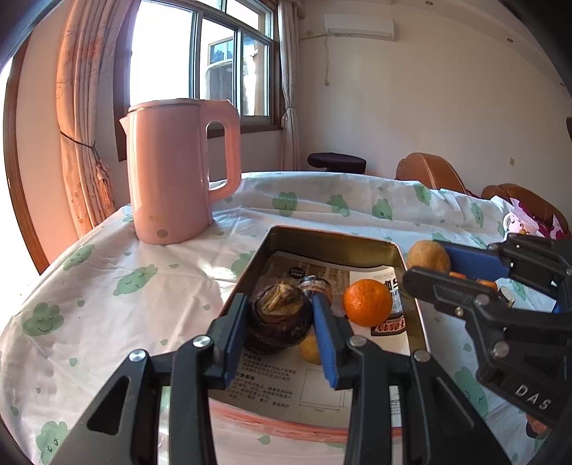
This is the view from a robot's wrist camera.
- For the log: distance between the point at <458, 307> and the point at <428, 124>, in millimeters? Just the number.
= 2636
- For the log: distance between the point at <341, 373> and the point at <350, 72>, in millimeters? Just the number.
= 2714
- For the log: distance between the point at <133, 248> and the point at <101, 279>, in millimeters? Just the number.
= 80
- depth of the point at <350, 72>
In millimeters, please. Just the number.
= 1780
